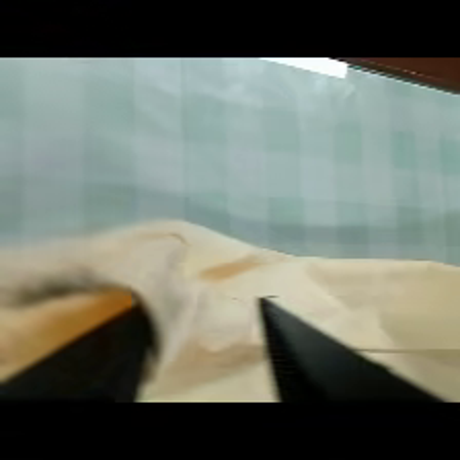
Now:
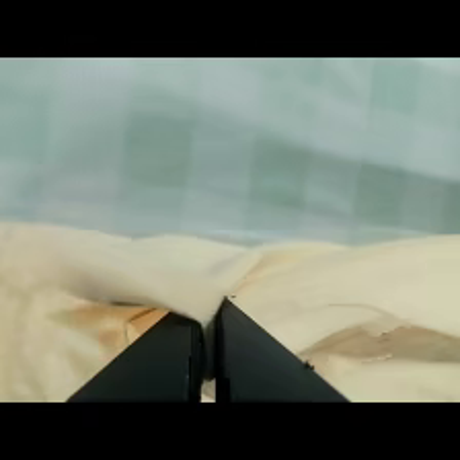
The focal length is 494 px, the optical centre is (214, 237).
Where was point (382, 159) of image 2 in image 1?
[202, 183]
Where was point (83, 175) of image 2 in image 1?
out of view
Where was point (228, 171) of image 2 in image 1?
[56, 212]
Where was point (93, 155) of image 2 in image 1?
out of view
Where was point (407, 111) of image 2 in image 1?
[217, 140]
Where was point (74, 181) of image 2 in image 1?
out of view
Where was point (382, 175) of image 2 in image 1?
[204, 197]
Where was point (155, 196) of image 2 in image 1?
out of view
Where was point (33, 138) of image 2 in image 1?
out of view
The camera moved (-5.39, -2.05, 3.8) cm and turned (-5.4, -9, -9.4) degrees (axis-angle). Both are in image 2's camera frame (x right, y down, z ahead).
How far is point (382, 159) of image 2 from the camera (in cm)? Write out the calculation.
Match in image 1: (202, 183)
Lens distortion: small
Corrected for the turn = (202, 183) rotated by (5.4, 9, 9.4) degrees = (293, 140)
Shift in x = 293 - 382 = -89 px
Pixels from centre = 293 - 214 = 79 px
Depth = (focal length * move right - pixels from centre * move ahead) / shift = (494 * (-5.39) - 79 * 3.8) / (-89) = (-2662.66 - 300.2) / (-89) = -2962.86 / (-89) = 33.3 cm
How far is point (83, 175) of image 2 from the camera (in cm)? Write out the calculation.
Match in image 1: out of view, so can't triangulate
Depth by eye: about 26.1 cm
